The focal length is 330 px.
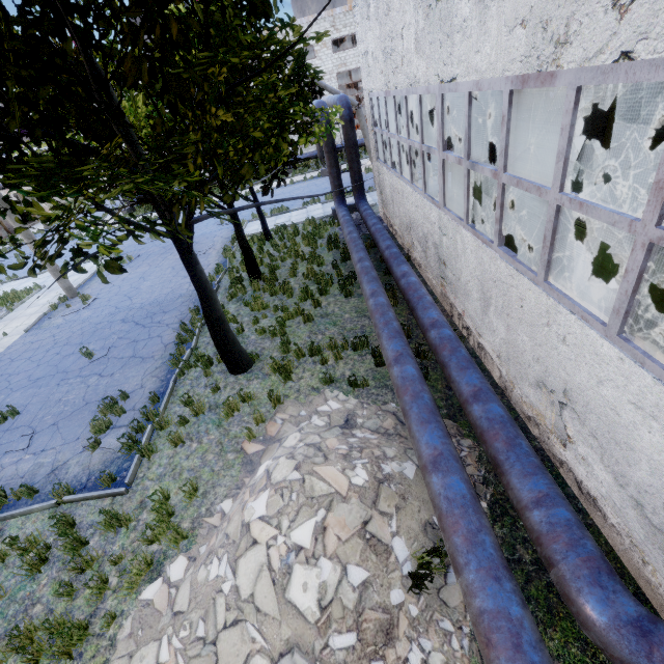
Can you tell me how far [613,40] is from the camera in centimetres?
283

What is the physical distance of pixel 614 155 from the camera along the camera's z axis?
618 inches

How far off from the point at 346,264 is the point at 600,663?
11715 mm

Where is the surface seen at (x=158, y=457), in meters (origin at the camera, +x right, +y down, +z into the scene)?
(-3.81, 2.74, 7.28)

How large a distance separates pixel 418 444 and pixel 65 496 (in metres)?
7.18

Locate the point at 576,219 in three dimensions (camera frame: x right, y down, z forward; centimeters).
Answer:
(388, -179, 527)

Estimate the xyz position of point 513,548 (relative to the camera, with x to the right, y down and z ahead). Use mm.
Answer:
(2501, 2988, 4586)

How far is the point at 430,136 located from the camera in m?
15.1

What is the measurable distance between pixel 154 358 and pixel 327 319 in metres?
5.69

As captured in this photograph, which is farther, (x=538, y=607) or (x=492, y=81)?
(x=492, y=81)

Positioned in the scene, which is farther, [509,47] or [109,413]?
[109,413]

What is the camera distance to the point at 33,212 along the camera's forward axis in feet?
12.6

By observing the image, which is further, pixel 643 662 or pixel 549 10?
pixel 549 10

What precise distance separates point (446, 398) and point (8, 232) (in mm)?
55137

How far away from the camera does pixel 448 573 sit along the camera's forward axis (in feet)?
14.8

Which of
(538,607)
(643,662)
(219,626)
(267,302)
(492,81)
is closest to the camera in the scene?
(643,662)

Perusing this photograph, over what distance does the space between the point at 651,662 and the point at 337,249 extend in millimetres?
13658

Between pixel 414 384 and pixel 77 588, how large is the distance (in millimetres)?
6460

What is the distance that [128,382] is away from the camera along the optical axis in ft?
32.3

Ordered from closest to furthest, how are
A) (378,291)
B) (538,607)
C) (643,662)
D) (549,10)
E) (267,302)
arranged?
(643,662) → (549,10) → (538,607) → (378,291) → (267,302)

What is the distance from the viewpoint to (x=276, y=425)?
7242 millimetres

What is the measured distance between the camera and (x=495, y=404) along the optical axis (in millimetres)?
5000

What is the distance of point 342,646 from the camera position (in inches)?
152
